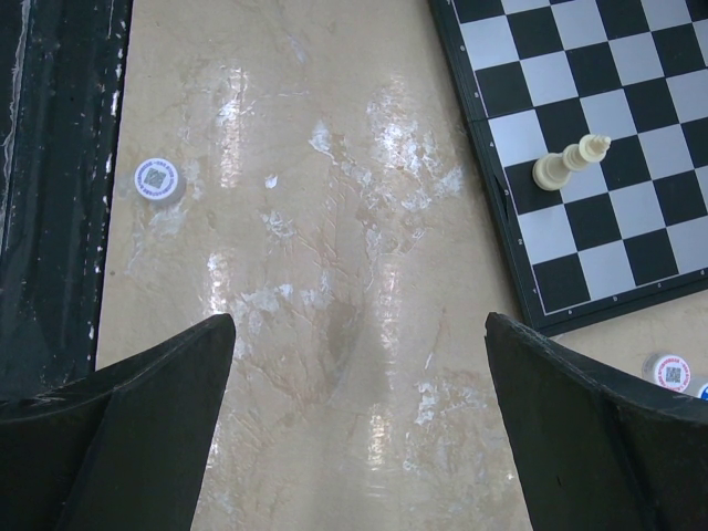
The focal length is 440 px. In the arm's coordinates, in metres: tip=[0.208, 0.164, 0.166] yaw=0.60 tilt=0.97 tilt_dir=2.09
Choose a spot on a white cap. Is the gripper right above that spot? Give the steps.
White cap: pixel (158, 181)
Spot straight below the gripper: (337, 318)
Offset right in the picture ~ -0.120 m
Offset up in the picture ~ 0.092 m
Picture right, in the arm's axes = (cos(yaw), sin(yaw)) = (cos(0.60), sin(0.60)) = (0.825, 0.565)
Picture up, in the arm's axes = (-sin(yaw), cos(yaw)) = (-0.565, 0.825)
Move = offset right * picture right + offset up * picture up = -0.120 * (0.825, 0.565) + 0.092 * (-0.565, 0.825) = (-0.151, 0.008) m
New position = tip + move = (0.208, 0.164) + (-0.151, 0.008) = (0.057, 0.172) m
Length of the move = sqrt((-0.151)**2 + 0.008**2) = 0.151 m
Lined up (within 0.02 m)? 0.151 >= 0.02, so no
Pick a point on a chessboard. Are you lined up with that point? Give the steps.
Chessboard: pixel (549, 72)
Spot straight below the gripper: (337, 318)
Offset right in the picture ~ 0.151 m
Offset up in the picture ~ 0.176 m
Picture right, in the arm's axes = (cos(yaw), sin(yaw)) = (cos(0.60), sin(0.60)) = (0.825, 0.565)
Picture up, in the arm's axes = (-sin(yaw), cos(yaw)) = (-0.565, 0.825)
Move = offset right * picture right + offset up * picture up = 0.151 * (0.825, 0.565) + 0.176 * (-0.565, 0.825) = (0.025, 0.231) m
New position = tip + move = (0.208, 0.164) + (0.025, 0.231) = (0.233, 0.395) m
Length of the move = sqrt(0.025**2 + 0.231**2) = 0.232 m
Lined up (within 0.02 m)? 0.232 >= 0.02, so no
